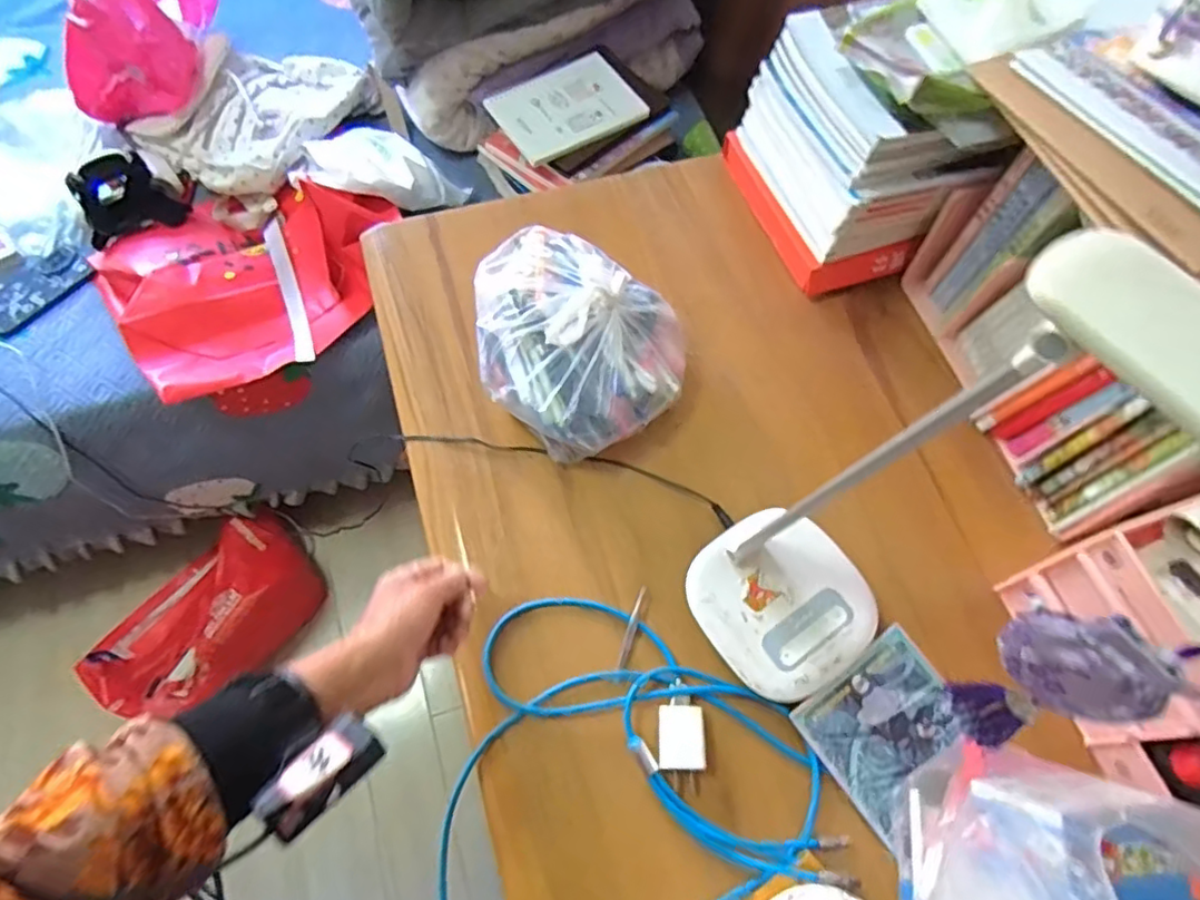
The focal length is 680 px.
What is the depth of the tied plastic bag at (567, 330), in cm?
67.3
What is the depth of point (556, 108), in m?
1.016
